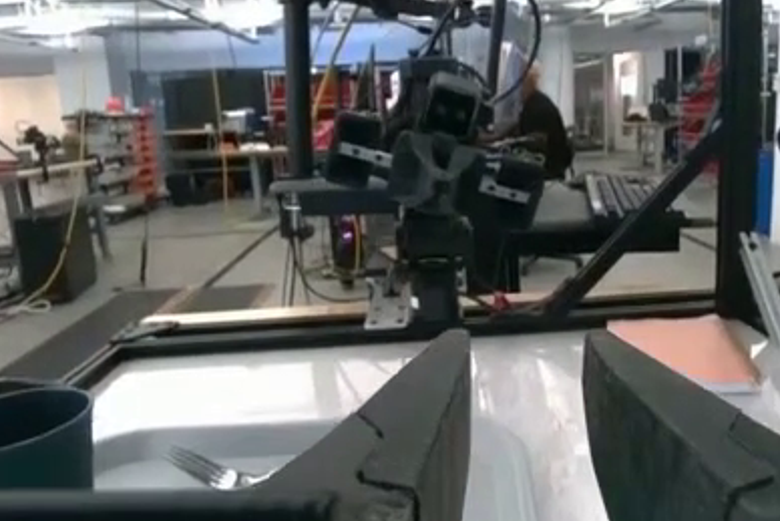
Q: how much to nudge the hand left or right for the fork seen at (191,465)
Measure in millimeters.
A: 198 millimeters to the left
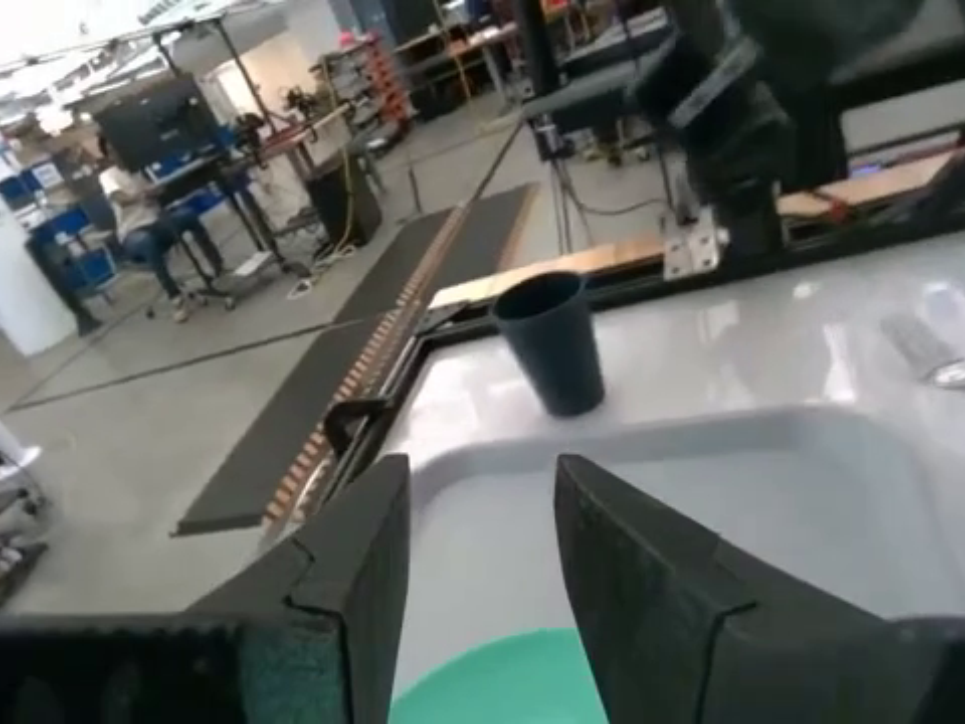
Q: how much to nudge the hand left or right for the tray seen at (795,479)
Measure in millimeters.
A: 225 millimeters to the right
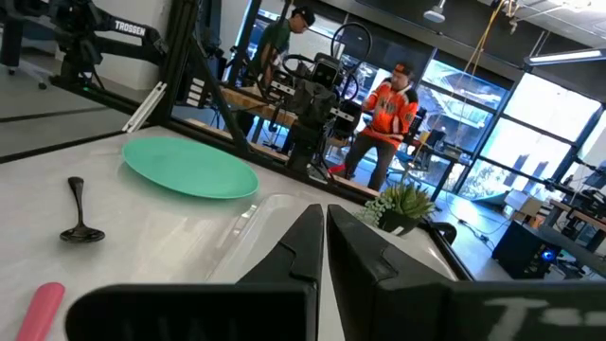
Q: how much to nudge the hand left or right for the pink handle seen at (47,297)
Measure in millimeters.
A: 212 millimeters to the left
